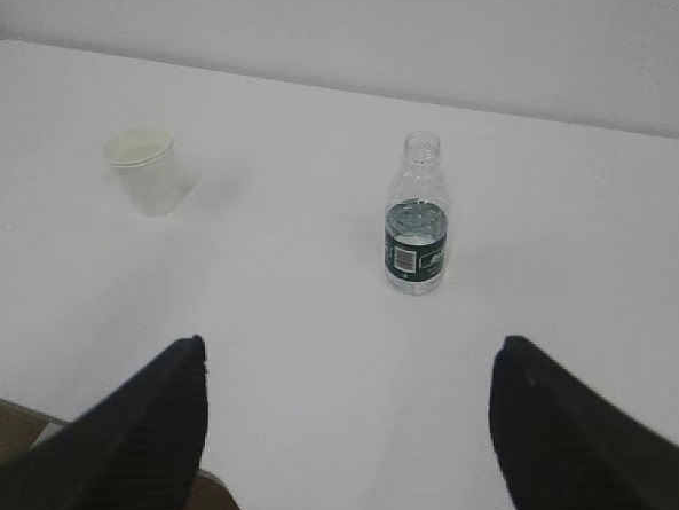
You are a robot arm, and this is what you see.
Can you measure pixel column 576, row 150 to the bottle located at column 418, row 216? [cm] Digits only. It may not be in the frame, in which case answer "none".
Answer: 32.8
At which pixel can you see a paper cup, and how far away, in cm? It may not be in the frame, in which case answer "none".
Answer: column 148, row 169, 61.4 centimetres
